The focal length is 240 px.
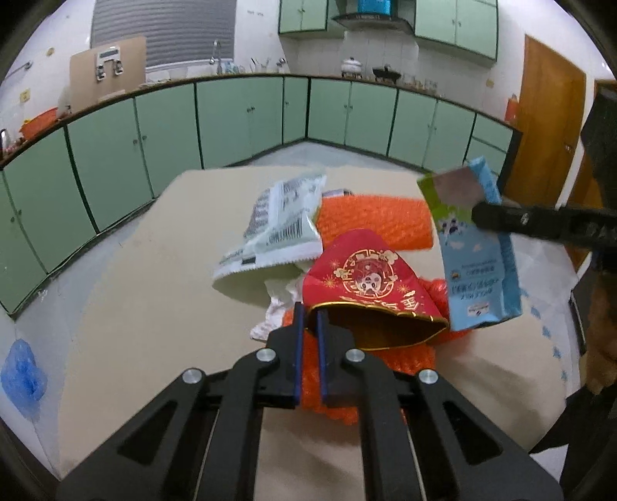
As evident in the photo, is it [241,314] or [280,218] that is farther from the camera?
[280,218]

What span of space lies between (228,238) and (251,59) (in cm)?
256.2

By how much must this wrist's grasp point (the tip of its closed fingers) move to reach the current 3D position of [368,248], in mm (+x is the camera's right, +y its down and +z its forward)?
(41, -38, 34)

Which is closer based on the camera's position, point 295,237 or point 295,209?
point 295,237

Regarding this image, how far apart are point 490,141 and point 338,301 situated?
2246 millimetres

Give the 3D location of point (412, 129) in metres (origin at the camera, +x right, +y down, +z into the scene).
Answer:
(0.933, -1.127, 1.806)

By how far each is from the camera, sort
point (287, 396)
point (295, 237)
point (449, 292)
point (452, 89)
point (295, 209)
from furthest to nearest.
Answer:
point (452, 89)
point (295, 209)
point (295, 237)
point (449, 292)
point (287, 396)

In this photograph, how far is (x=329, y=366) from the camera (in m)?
0.08

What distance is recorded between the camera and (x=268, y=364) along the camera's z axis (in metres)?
0.07

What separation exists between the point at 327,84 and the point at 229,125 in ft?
3.82

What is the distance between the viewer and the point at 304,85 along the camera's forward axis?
1995 millimetres

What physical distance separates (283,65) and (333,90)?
852 millimetres

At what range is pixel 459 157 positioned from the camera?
5.573ft

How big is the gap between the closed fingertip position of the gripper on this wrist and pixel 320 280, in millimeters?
30

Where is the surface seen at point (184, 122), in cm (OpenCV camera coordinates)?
(-81.1, -84.2, 120.9)

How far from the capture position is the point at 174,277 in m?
0.24

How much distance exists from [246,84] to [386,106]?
1248mm

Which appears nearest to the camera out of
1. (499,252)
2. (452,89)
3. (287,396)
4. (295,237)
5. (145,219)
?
(287,396)

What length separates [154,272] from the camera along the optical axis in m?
0.24

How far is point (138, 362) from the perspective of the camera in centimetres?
15.7

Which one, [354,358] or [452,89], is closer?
[354,358]

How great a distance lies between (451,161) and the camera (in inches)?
69.35

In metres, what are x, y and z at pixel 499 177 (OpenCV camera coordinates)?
(1.700, -0.680, 1.551)

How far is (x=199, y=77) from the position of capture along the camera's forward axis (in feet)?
3.60

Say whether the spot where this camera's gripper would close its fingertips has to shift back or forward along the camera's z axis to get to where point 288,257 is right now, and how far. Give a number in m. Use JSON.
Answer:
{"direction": "forward", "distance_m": 0.065}

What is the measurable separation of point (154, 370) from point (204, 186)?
0.34 metres

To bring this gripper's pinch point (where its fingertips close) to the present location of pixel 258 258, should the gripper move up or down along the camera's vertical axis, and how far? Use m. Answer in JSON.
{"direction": "up", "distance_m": 0.030}
